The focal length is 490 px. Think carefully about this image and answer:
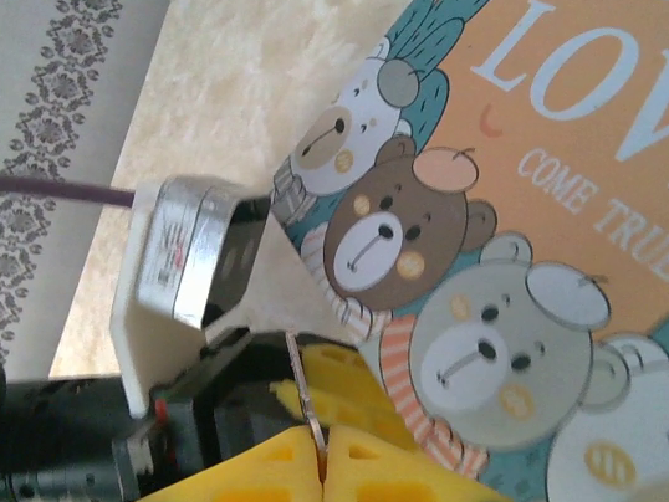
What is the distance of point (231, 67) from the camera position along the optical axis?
43.6 cm

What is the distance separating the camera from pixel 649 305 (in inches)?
4.05

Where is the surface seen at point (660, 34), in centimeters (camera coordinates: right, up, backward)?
(7.4, 4.9, -11.6)

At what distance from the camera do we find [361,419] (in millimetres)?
146

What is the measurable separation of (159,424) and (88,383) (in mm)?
56

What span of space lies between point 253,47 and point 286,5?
0.045 metres

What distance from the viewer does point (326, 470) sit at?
0.240 ft

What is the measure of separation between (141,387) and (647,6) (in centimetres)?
17.0

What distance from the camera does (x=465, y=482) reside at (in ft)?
0.227

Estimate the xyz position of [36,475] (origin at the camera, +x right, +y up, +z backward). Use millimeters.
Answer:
(-101, -76, -158)

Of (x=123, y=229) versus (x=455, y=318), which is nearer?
(x=455, y=318)

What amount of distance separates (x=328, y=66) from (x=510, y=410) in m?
0.275

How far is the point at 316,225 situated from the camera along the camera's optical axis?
180 mm

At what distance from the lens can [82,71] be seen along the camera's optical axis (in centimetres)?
62.2

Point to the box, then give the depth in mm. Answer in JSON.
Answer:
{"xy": [563, 153], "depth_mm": 124}

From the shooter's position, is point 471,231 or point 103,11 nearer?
point 471,231

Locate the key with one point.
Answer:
(305, 390)

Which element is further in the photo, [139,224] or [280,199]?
[280,199]

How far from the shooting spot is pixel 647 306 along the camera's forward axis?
103 millimetres
